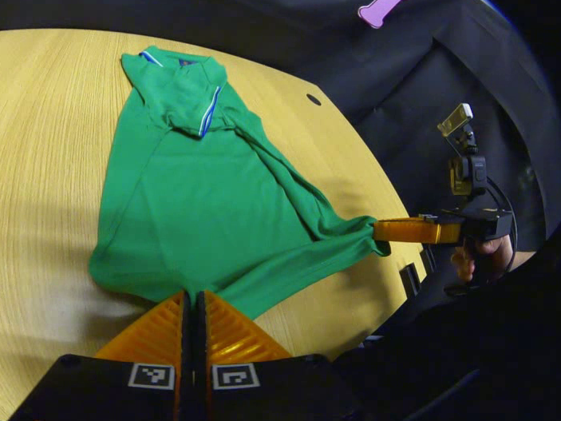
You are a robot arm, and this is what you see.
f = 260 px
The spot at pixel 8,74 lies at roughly 14.6 centimeters from the camera.
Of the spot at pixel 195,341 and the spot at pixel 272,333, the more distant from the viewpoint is the spot at pixel 272,333.
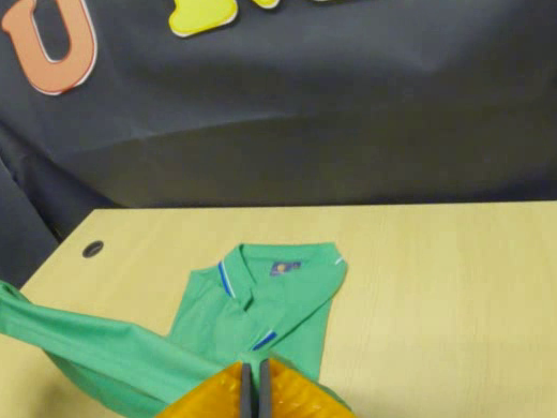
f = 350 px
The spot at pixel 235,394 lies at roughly 10.5 centimeters from the camera.
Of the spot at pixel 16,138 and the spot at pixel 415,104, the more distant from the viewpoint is the spot at pixel 16,138.
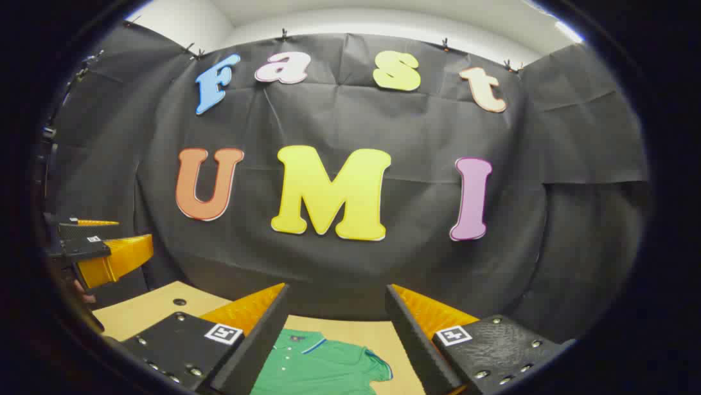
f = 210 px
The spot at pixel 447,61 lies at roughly 68.8 centimeters from the camera.
